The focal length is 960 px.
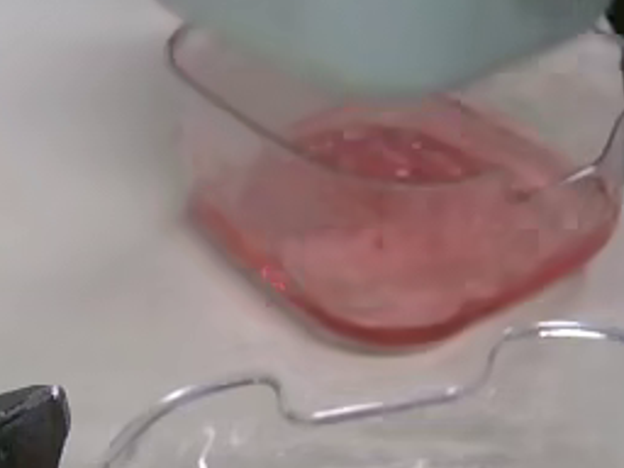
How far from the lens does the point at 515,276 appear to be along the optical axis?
1.121 ft

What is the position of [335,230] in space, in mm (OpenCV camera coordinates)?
(7, 0, 310)

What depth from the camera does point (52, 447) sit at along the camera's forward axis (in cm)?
9.2

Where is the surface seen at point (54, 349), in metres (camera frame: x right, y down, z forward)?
(-0.090, 0.041, 0.333)

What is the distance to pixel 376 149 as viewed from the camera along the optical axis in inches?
16.30

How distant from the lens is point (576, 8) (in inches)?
11.18

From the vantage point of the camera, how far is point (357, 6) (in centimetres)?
25.6

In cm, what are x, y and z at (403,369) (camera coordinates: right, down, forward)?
(3.1, 4.7, 32.8)

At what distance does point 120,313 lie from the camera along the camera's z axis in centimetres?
35.0

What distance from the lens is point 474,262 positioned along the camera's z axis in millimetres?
320

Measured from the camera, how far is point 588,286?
0.368 meters

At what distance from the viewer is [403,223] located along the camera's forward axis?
0.299 metres
